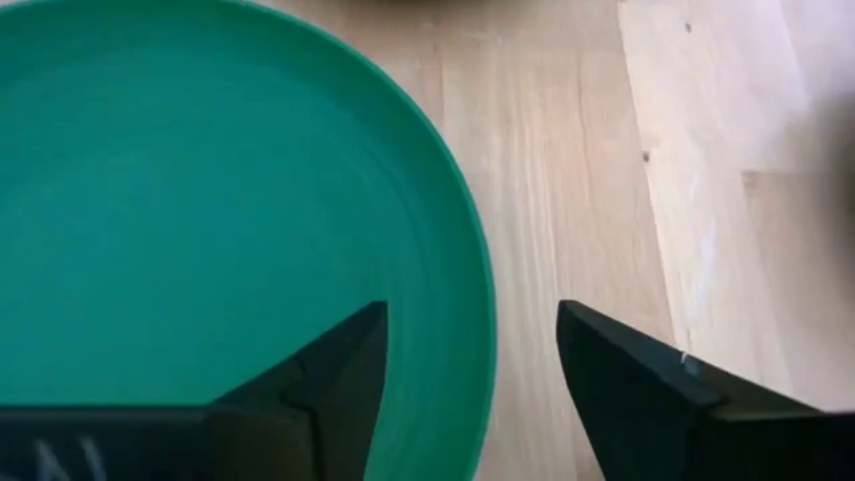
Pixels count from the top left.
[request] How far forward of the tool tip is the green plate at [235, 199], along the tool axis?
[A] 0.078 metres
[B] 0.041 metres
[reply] [A]
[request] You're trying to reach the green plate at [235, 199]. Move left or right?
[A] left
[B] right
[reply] [A]
